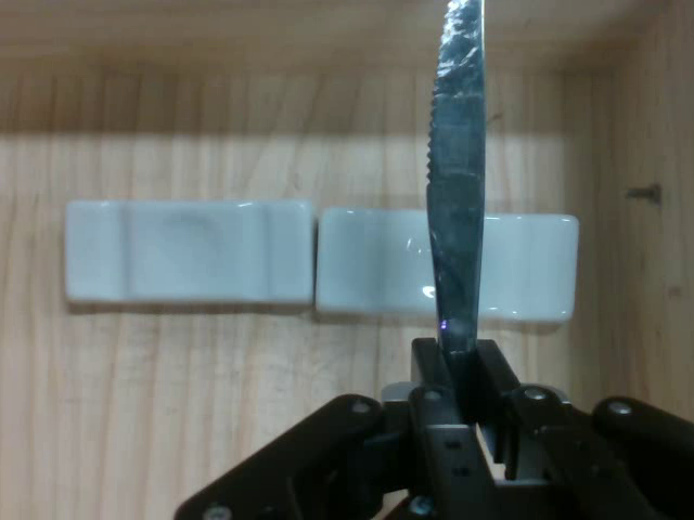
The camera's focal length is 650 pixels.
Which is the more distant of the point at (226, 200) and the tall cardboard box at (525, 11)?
Not visible
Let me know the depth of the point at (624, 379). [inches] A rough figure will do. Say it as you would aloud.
Eleven inches
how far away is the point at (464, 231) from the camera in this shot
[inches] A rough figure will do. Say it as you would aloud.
Seven inches
